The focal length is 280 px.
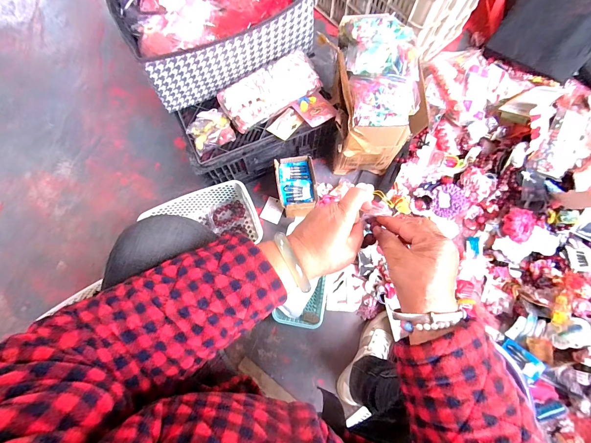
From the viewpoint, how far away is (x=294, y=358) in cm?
72.1

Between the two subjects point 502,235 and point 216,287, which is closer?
point 216,287

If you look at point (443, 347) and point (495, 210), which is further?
point (495, 210)

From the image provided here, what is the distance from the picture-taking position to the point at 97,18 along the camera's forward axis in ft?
3.262

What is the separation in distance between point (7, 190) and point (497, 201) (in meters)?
1.461

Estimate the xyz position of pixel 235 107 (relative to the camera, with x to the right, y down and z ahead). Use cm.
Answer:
(-13.3, -25.3, 61.3)

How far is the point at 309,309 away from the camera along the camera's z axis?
0.740 meters

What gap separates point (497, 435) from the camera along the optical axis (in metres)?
0.209

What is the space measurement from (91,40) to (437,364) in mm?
1352

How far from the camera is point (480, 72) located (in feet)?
2.726

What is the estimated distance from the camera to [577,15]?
0.843m

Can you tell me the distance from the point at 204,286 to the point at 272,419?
12.8cm

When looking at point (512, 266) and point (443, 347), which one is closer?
point (443, 347)

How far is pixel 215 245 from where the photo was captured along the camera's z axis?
30.0cm

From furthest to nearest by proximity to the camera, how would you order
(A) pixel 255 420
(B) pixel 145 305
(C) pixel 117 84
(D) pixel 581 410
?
(C) pixel 117 84
(D) pixel 581 410
(B) pixel 145 305
(A) pixel 255 420

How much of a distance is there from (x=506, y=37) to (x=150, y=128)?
1224mm

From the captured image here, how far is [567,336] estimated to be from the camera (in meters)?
0.656

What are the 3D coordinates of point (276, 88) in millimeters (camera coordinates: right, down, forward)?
(-42, -301, 621)

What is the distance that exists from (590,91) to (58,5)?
6.191 ft

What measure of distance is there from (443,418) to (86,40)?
54.94 inches

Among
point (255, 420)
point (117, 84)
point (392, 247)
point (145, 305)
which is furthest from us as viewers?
point (117, 84)

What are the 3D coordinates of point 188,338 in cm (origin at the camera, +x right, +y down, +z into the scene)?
(-9.9, 10.7, 25.3)

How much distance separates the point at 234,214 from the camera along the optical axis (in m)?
0.795
